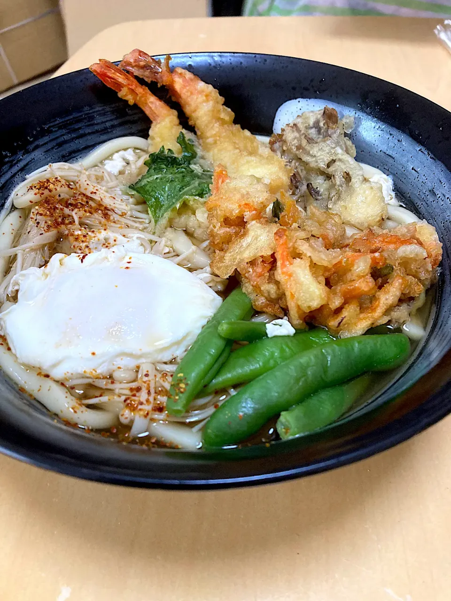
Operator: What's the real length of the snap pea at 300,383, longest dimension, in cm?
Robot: 7.3 centimeters.
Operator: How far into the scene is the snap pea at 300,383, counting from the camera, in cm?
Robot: 19.5 centimeters.
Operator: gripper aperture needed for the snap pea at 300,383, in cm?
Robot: 1.3 centimeters.
